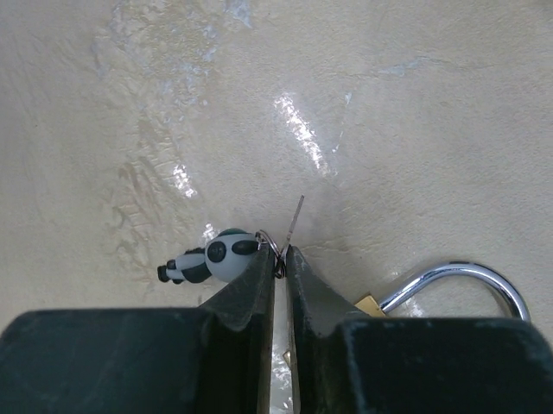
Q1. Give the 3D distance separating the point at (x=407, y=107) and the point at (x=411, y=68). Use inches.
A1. ~0.8 inches.

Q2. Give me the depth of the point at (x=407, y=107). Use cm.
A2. ~16.7 centimeters.

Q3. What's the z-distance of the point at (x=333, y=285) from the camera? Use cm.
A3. ~9.7 centimeters.

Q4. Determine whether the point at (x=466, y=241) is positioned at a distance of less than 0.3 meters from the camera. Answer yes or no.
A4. Yes.

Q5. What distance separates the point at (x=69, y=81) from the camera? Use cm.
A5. ~21.1 centimeters.

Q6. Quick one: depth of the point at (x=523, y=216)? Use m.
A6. ~0.152 meters.

